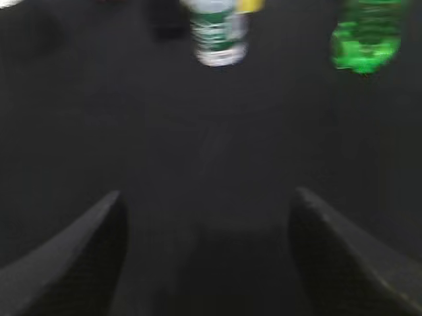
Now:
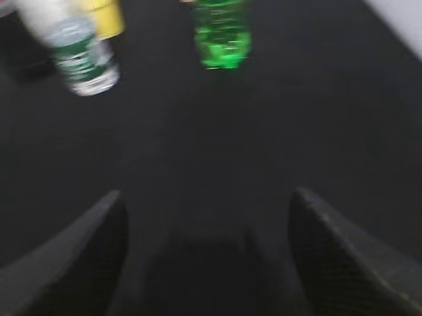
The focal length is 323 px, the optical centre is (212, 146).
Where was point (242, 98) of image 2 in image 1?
[367, 108]
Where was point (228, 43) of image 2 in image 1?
[369, 44]
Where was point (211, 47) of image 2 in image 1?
[345, 46]
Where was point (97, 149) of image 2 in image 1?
[205, 118]
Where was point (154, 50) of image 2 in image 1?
[285, 35]
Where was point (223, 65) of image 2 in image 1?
[354, 68]
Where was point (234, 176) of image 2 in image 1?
[332, 187]
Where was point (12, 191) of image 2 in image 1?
[125, 133]
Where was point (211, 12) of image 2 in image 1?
[362, 9]
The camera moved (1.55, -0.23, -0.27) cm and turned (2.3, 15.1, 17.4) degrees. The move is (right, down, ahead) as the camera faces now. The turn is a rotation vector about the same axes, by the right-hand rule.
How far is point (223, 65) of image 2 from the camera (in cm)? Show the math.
Same point in image 1: (354, 68)
Lens distortion: small
With the camera's turn undone = (354, 68) rotated by (-2.3, -15.1, -17.4) degrees = (236, 62)
Parallax in x = 236 − 223 = 13 px
Pixels from centre = 236 − 212 = 24 px
Depth = (focal length × move right − pixels from centre × move ahead) ÷ parallax = (323 × 1.55 − 24 × (-0.27)) ÷ 13 = (500.65 − (-6.48)) ÷ 13 = 507.13 ÷ 13 = 39.0 cm
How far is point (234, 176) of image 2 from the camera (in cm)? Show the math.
Same point in image 1: (332, 187)
Lens distortion: small
With the camera's turn undone = (332, 187) rotated by (-2.3, -15.1, -17.4) degrees = (251, 174)
Parallax in x = 251 − 234 = 17 px
Pixels from centre = 251 − 212 = 39 px
Depth = (focal length × move right − pixels from centre × move ahead) ÷ parallax = (323 × 1.55 − 39 × (-0.27)) ÷ 17 = (500.65 − (-10.53)) ÷ 17 = 511.18 ÷ 17 = 30.1 cm
